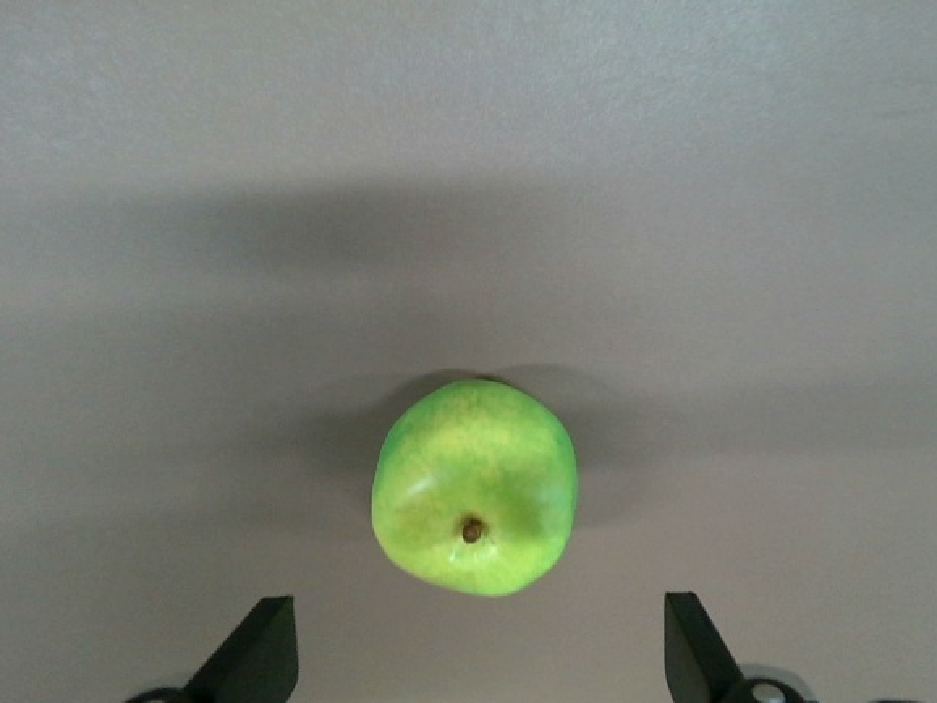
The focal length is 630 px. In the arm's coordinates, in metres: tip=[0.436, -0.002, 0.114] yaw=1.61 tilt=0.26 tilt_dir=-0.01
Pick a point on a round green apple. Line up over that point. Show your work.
Round green apple: at (474, 486)
Spot straight below the gripper: (489, 497)
Error right in the image ≈ -0.005 m
Error up in the image ≈ 0.003 m
Image right, in the arm's axes = (cos(yaw), sin(yaw)) = (cos(1.61), sin(1.61)) = (-0.039, 0.999)
Image up, in the arm's axes = (-sin(yaw), cos(yaw)) = (-0.999, -0.039)
Move = error right × image right + error up × image up = -0.005 × (-0.039, 0.999) + 0.003 × (-0.999, -0.039) = (-0.003, -0.005) m
Target = tip + move = (0.436, -0.002) + (-0.003, -0.005) = (0.433, -0.007) m
Length of the move = √((-0.003)² + (-0.005)²) = 0.006 m
Lined up to begin with (within 0.02 m)? 0.006 < 0.02, so yes
